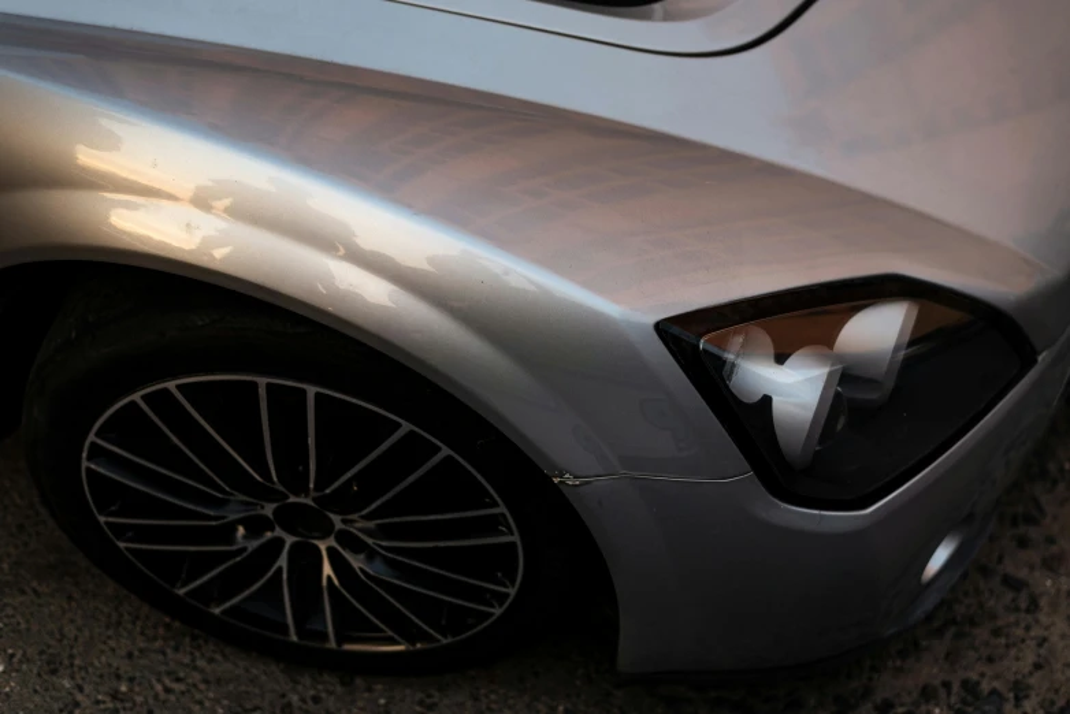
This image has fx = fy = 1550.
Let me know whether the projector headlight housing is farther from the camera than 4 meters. No
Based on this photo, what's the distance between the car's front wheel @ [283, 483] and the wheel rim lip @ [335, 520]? 0.08 meters
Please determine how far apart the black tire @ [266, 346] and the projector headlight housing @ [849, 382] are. 0.59 meters
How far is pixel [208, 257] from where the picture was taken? 1.52 meters
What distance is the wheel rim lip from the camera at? 1.77 meters
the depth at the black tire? 1.58 meters
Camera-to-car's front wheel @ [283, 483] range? 1.73 meters
